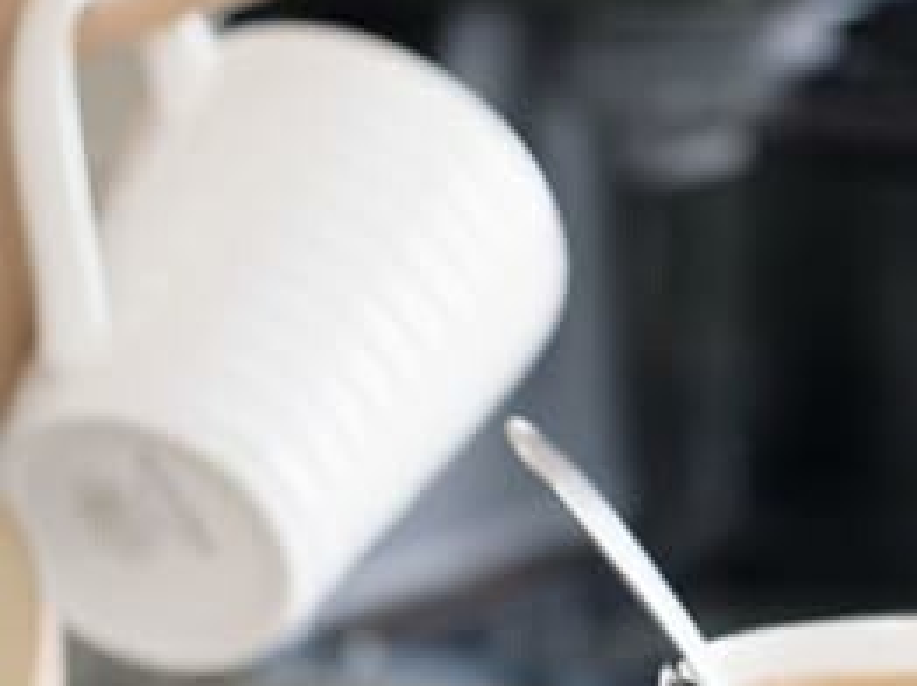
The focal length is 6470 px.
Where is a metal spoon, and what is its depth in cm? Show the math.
Location: (614, 540)
Edges: (512, 418), (715, 684)
Size in the image = √((715 − 512)² + (684 − 418)²) = 335 px
Actual size ≈ 5.3 cm
Depth = focal length × actual size ÷ size in the image = 6470 × 5.3 ÷ 335 = 102.4 cm
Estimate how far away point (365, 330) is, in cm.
110.5
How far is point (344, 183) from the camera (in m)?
1.11
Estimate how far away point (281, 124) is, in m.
1.12
